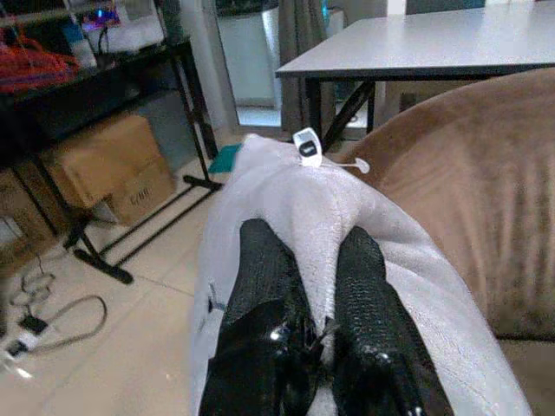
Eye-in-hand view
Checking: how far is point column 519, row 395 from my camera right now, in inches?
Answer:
approximately 4 in
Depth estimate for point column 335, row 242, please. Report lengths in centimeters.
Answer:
approximately 7 cm
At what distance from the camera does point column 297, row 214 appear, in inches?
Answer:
approximately 3 in
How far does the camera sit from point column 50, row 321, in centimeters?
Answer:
approximately 123 cm
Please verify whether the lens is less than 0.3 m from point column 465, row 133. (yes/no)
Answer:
no
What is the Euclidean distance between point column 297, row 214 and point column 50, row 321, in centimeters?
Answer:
approximately 147 cm
